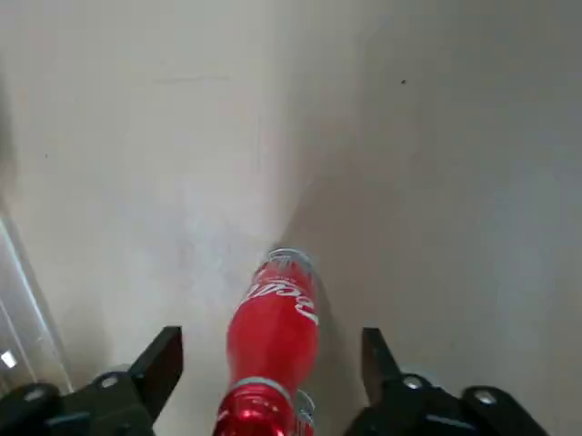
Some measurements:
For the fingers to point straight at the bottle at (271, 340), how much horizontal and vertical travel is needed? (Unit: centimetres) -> Left 0.2 cm, down 0.4 cm
